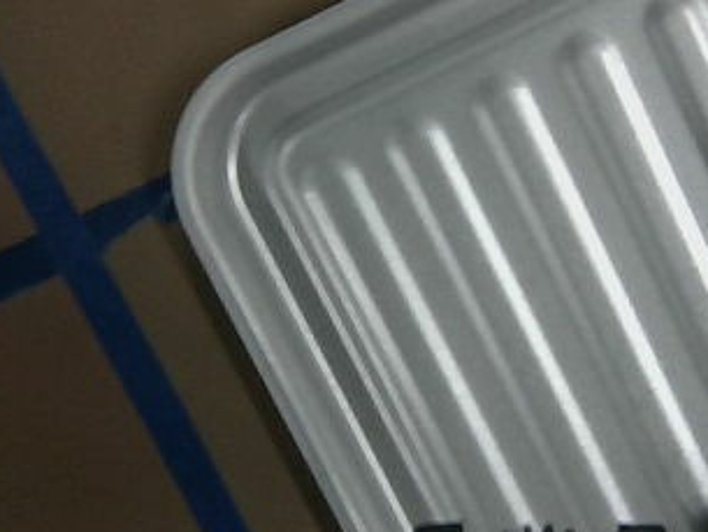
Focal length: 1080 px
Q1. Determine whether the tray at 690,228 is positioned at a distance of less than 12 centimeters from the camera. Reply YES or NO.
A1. NO.

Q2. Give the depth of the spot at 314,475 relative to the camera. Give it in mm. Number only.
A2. 237

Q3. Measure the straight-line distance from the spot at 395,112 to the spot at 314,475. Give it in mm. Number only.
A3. 80

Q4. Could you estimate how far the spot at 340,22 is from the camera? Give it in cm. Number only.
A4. 22.0

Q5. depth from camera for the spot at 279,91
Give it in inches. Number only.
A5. 8.9

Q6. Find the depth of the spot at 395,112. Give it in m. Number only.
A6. 0.225

